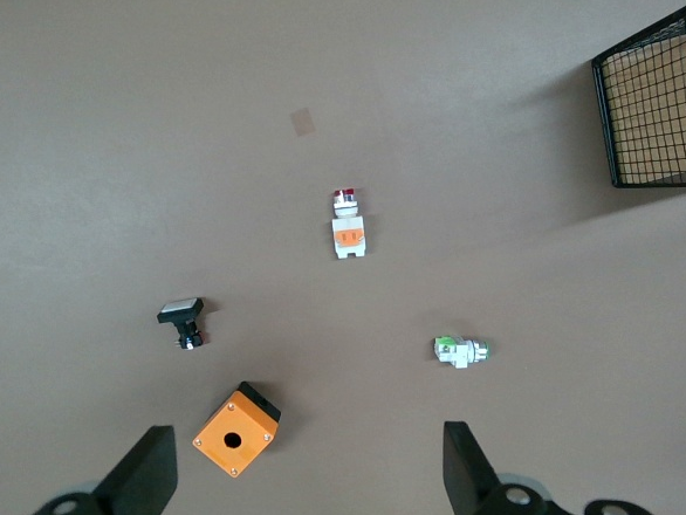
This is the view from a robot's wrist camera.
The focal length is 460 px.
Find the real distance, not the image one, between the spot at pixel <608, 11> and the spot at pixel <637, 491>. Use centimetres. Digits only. 62.6
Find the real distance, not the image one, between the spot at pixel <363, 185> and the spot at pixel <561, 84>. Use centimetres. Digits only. 26.3
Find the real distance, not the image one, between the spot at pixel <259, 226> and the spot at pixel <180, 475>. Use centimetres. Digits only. 37.3
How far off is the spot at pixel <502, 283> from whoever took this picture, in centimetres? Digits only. 58.0
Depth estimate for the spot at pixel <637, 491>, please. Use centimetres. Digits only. 62.3
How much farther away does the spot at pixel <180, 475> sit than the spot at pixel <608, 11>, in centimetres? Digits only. 10.5
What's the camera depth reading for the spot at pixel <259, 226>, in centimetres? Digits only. 57.4
